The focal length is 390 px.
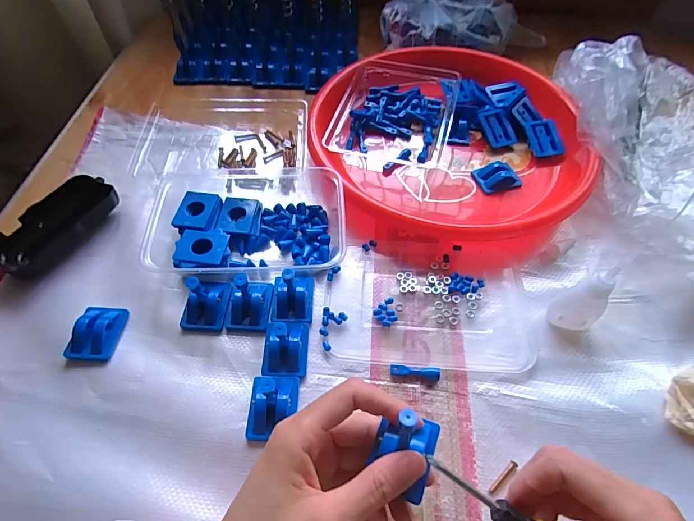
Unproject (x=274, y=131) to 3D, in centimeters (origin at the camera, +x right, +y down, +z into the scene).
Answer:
(-8.6, -15.3, 46.3)

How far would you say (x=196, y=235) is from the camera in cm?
34.4

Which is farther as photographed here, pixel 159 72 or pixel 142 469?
pixel 159 72

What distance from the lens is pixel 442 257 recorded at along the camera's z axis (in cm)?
35.3

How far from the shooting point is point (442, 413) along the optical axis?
0.284 metres

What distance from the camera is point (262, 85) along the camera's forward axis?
526mm

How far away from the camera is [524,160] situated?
438mm

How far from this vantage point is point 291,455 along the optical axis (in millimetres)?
201

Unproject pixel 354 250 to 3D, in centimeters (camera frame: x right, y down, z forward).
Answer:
(0.7, -0.9, 36.6)

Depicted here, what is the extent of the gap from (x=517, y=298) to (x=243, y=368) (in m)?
0.234

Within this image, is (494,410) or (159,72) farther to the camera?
(159,72)

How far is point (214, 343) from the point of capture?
1.028ft

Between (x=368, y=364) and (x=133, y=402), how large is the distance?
0.575 feet

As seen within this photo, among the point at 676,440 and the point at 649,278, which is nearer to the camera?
the point at 676,440

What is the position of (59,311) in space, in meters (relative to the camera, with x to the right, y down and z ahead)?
(-0.244, 0.043, 0.331)

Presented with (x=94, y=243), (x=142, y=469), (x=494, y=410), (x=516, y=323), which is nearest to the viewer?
(x=142, y=469)

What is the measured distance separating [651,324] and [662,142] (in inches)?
8.10

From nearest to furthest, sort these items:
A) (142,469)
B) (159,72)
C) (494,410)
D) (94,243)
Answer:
(142,469)
(494,410)
(94,243)
(159,72)

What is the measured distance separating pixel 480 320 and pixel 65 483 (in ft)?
1.036

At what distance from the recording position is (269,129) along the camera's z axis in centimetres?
46.6

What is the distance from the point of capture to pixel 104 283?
0.347m

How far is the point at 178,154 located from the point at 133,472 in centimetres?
32.0
